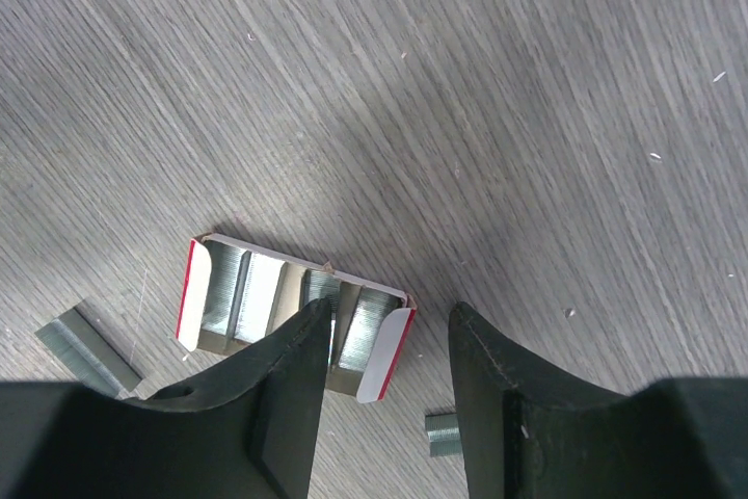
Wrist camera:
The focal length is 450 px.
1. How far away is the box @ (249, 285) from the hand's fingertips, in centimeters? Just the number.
4.5
